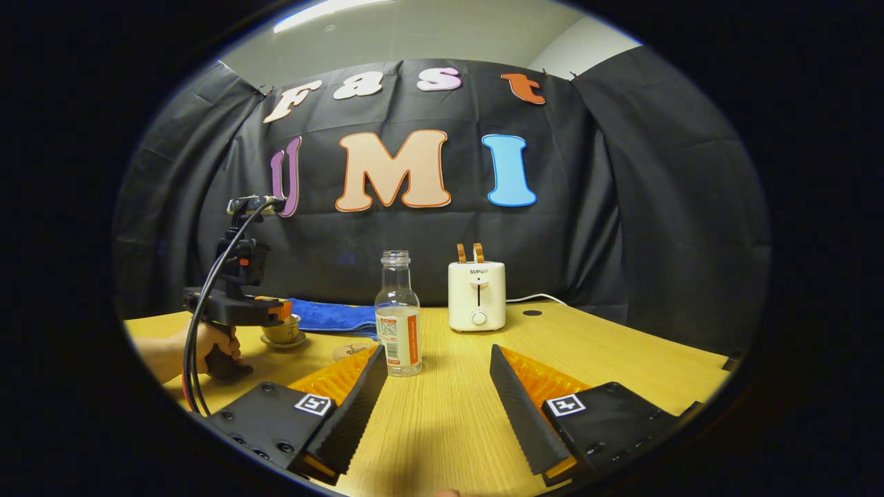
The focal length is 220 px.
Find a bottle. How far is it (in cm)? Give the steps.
Pixel: (397, 304)
Edge pixels: (376, 314), (419, 312)
Apparent size = sqrt((419 - 376)^2 + (314 - 312)^2) = 43 px
True size: about 5.7 cm
Depth = focal length * true size / apparent size = 220 * 5.7 / 43 = 29.2 cm
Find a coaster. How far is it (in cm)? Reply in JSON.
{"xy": [302, 335], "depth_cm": 33.6}
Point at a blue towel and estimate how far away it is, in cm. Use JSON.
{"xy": [333, 318], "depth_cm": 44.9}
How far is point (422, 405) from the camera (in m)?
0.201
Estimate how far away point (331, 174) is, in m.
0.647
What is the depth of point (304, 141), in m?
0.631
